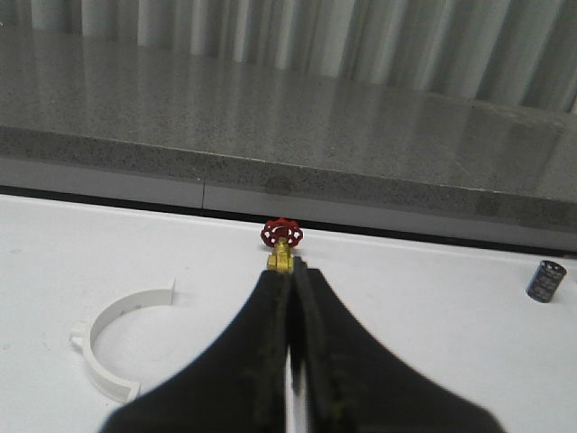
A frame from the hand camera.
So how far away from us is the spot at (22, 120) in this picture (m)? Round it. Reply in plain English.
Looking through the camera, the spot at (22, 120) is about 0.55 meters away.

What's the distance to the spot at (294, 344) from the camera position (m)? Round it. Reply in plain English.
Seen from the camera, the spot at (294, 344) lies at a depth of 0.11 meters.

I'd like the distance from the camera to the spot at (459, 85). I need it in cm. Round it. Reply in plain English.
The spot at (459, 85) lies at roughly 108 centimeters from the camera.

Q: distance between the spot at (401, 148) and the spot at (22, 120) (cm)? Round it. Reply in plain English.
A string stretched from the spot at (401, 148) to the spot at (22, 120) would measure 52 centimeters.

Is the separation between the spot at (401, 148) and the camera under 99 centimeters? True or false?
True

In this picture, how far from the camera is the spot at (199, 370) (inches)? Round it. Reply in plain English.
Along the camera's viewing axis, the spot at (199, 370) is 3 inches out.

